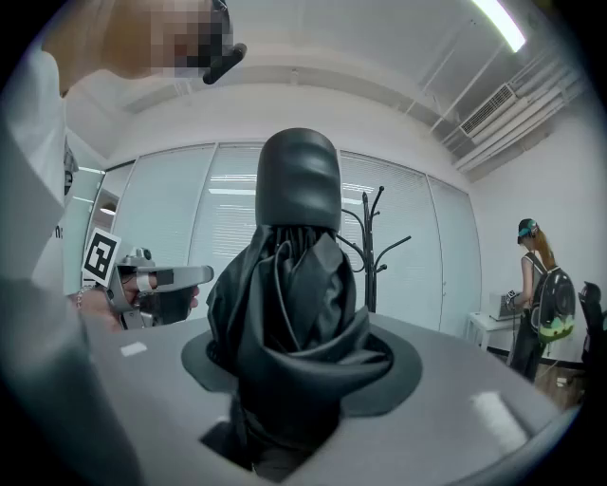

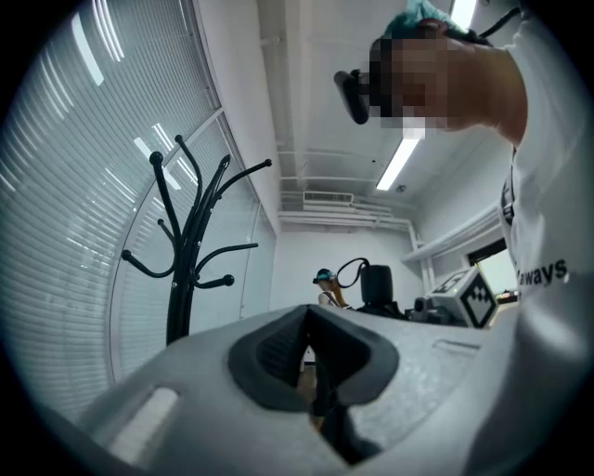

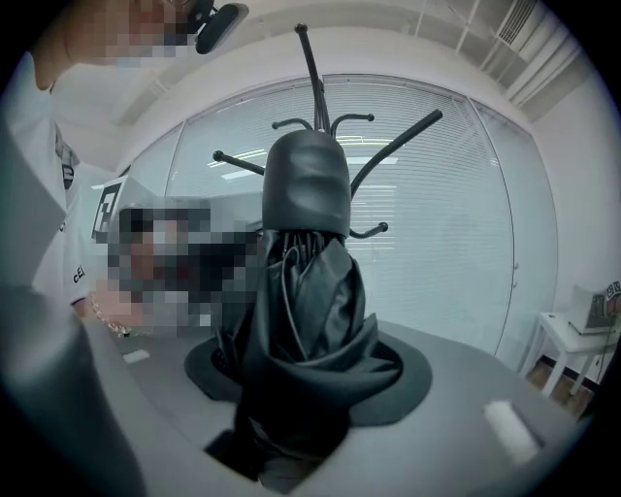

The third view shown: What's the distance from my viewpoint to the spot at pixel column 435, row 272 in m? The depth is 0.52 m.
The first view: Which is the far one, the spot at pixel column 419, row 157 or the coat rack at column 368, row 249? Farther: the spot at pixel column 419, row 157
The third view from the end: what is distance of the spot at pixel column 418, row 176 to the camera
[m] 1.32 m from the camera.
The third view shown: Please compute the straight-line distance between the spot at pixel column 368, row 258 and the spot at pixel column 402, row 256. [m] About 0.14 m apart.
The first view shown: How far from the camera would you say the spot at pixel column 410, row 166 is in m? Approximately 1.30 m.
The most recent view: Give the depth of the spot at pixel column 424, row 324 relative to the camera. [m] About 0.53 m.
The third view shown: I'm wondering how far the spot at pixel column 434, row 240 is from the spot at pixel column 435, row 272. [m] 0.14 m
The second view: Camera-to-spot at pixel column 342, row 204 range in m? Estimated at 2.55 m.
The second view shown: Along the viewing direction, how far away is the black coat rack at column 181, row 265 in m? Its depth is about 0.25 m.
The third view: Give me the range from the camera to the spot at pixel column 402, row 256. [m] The camera is 0.55 m from the spot at pixel column 402, row 256.
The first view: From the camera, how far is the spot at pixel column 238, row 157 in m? Close to 1.17 m.
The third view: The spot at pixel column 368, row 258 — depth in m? Approximately 0.58 m.
